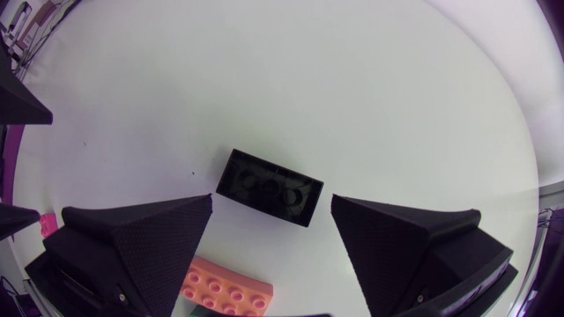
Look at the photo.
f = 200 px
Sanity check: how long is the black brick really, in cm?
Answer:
6.4 cm.
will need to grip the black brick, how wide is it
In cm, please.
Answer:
3.2 cm.
